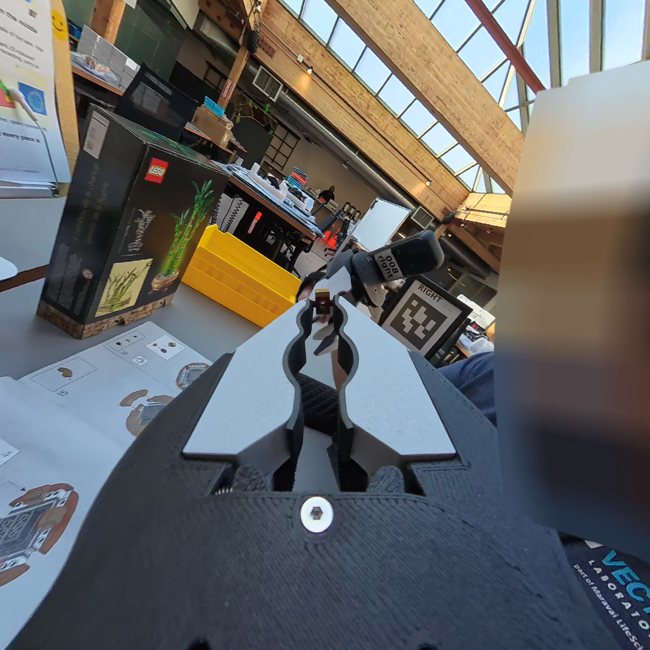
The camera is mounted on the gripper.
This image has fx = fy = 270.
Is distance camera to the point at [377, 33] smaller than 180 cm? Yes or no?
no
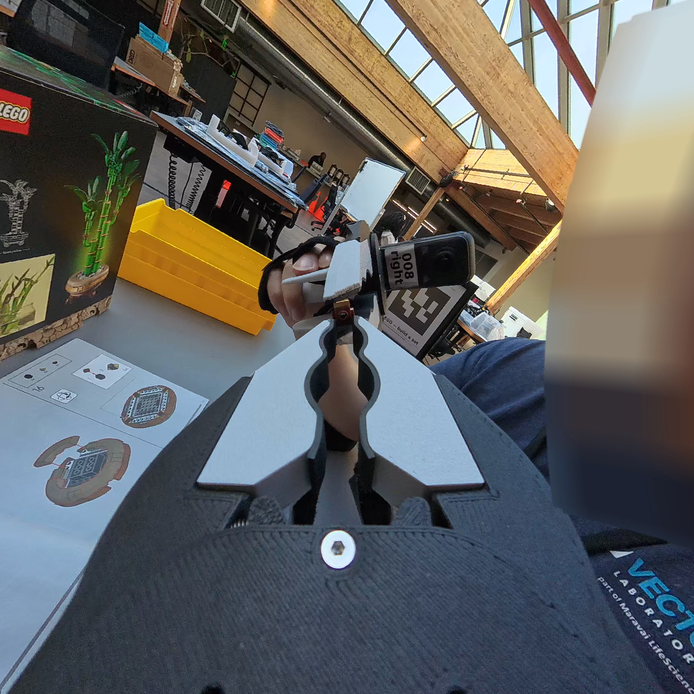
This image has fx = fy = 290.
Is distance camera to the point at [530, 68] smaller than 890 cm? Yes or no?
yes
